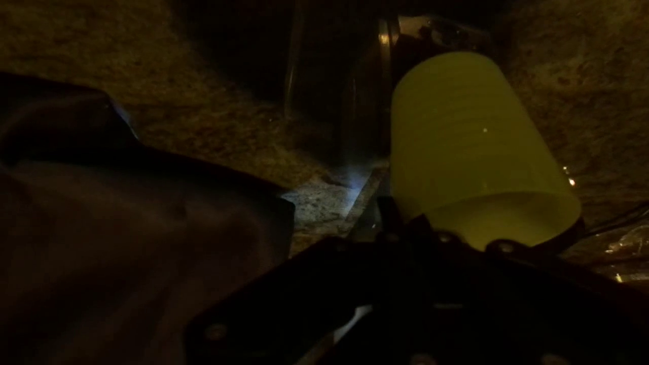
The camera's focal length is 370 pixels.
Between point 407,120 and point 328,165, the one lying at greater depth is point 328,165.
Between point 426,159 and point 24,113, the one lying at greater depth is point 24,113.
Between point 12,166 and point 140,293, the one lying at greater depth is point 140,293.
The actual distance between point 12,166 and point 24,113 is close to 40 mm.
